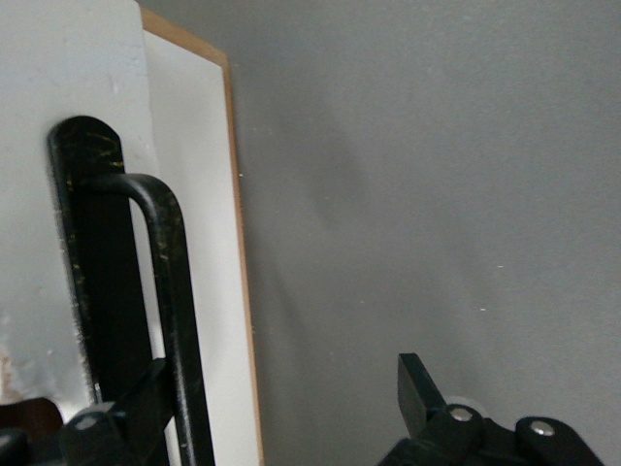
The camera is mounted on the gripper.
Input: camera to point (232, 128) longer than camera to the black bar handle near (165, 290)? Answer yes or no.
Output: Yes.
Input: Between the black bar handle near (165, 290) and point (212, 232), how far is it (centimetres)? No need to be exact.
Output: 13 cm.
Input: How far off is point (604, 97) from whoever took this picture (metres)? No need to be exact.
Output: 0.22 m.
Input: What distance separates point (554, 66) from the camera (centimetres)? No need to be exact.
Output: 22 cm.
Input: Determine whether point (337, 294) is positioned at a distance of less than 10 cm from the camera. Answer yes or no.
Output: No.
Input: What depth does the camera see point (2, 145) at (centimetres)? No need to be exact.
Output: 12 cm.
